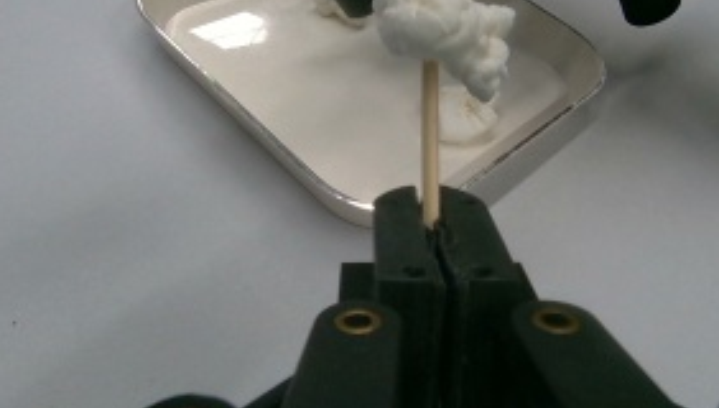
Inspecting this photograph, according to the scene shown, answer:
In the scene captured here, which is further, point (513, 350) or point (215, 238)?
point (215, 238)

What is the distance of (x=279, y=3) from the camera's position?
0.24 metres

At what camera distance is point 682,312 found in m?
0.18

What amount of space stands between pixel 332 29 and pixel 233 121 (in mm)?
70

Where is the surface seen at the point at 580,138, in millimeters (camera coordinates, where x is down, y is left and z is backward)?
(-27, -91, -226)

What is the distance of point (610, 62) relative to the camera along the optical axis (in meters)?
0.27

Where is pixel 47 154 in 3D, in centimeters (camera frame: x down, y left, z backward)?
(-1.6, 9.9, -17.7)

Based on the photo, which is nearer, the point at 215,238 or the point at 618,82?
the point at 215,238

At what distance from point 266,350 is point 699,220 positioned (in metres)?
0.17

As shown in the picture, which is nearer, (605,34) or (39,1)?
(39,1)

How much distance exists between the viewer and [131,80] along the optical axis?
20.3cm

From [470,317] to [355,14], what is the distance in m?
0.17

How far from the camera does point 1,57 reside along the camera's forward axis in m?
0.20

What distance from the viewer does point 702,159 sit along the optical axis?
0.759 ft

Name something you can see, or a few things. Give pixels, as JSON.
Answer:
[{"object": "skewer", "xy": [429, 87]}]

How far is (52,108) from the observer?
18.9 centimetres

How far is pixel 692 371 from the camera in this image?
0.546ft

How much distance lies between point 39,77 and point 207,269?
101 millimetres
